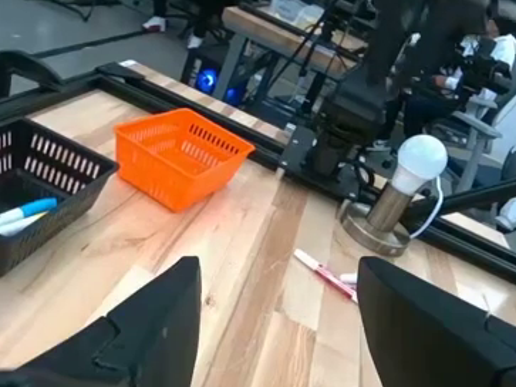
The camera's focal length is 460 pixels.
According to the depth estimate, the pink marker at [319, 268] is 506 mm from the camera.
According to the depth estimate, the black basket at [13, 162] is 445 mm from the camera.
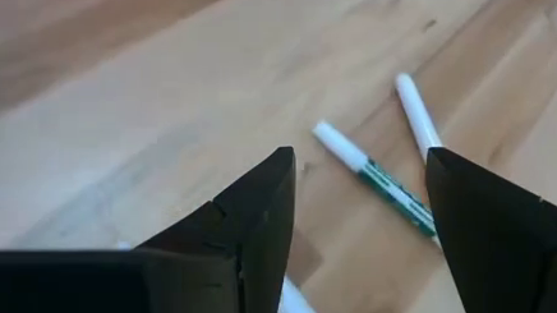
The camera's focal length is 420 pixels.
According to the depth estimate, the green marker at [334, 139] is 202 mm from the camera.
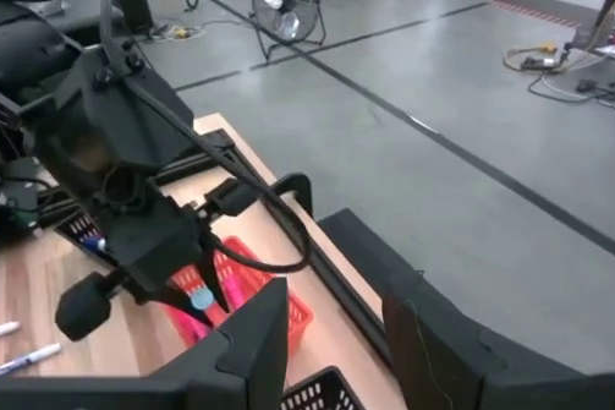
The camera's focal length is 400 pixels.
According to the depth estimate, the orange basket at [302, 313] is 399 mm from the camera.
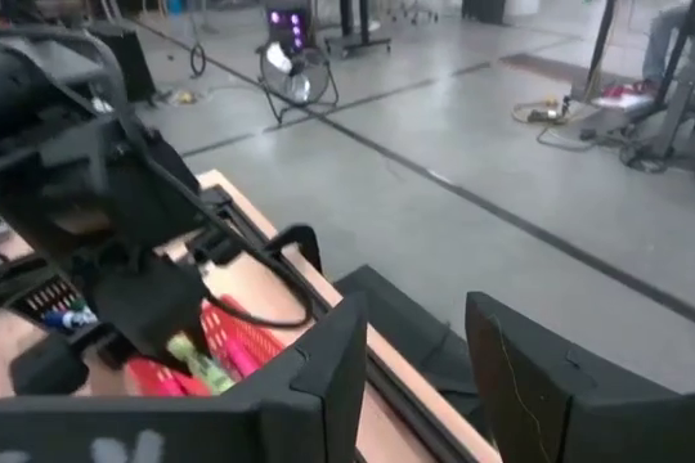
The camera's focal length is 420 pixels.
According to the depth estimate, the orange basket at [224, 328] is 440 mm from the camera.
